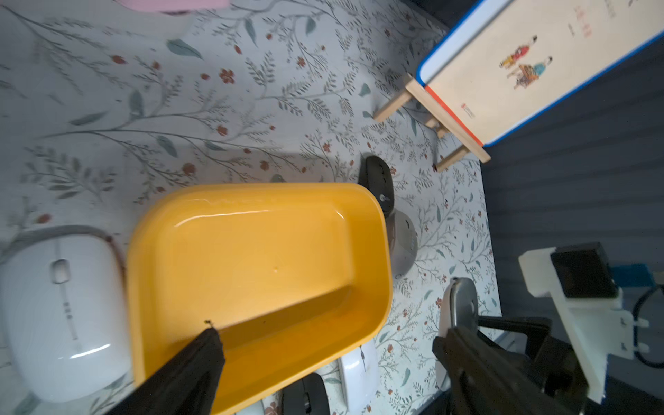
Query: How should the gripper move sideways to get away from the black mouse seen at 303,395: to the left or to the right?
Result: right
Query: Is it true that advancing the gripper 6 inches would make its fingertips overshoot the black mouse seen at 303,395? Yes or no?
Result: Yes
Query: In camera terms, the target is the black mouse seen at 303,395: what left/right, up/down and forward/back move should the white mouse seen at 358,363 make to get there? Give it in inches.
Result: 2.5 to the left, 0.4 down, 1.4 back
